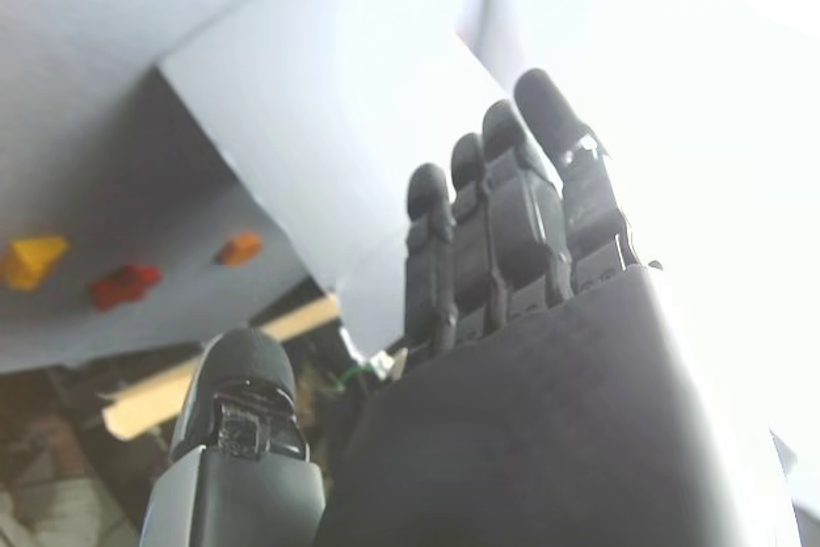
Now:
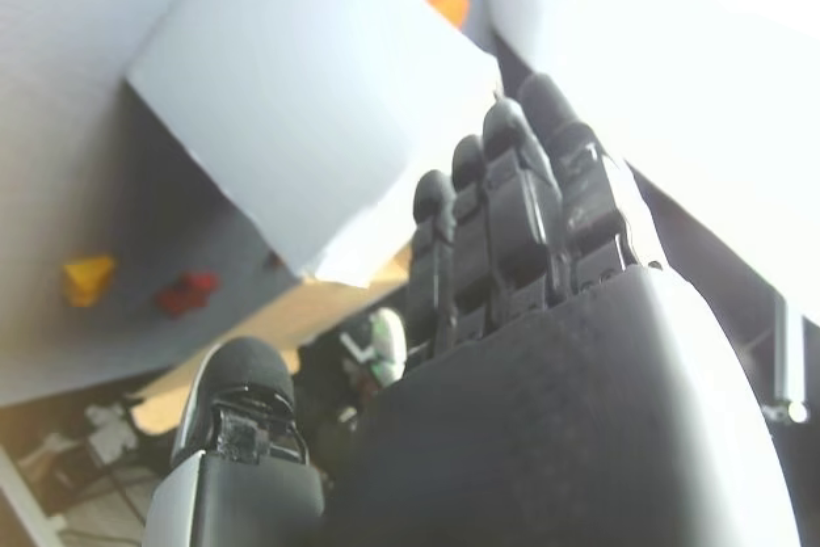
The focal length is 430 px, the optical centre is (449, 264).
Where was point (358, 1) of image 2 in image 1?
[424, 58]
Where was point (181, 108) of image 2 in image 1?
[221, 111]
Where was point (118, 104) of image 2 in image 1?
[137, 88]
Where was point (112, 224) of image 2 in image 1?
[79, 205]
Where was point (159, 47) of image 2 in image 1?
[203, 45]
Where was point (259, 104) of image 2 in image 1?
[311, 127]
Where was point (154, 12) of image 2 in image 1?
[206, 10]
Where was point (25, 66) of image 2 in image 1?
[63, 35]
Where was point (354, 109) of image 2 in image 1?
[409, 153]
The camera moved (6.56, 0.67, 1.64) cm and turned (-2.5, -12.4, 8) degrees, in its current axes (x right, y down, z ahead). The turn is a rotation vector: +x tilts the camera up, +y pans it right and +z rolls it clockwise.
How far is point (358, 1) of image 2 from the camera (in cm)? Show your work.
Same point in image 1: (424, 58)
Lens distortion: small
With the camera's turn undone = (424, 58) rotated by (2.5, 12.4, -8) degrees = (487, 33)
Shift in x = 487 - 358 = 129 px
Pixels from centre = 487 - 449 = 38 px
Depth = (focal length * move right - pixels from centre * move ahead) / shift = (430 * 6.56 - 38 * 1.64) / 129 = (2820.8 - 62.32) / 129 = 2758.48 / 129 = 21.4 cm
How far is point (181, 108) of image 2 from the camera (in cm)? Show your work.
Same point in image 1: (221, 111)
Lens distortion: small
With the camera's turn undone = (221, 111) rotated by (2.5, 12.4, -8) degrees = (309, 129)
Shift in x = 309 - 181 = 128 px
Pixels from centre = 309 - 449 = -140 px
Depth = (focal length * move right - pixels from centre * move ahead) / shift = (430 * 6.56 - (-140) * 1.64) / 128 = (2820.8 - (-229.6)) / 128 = 3050.4 / 128 = 23.8 cm
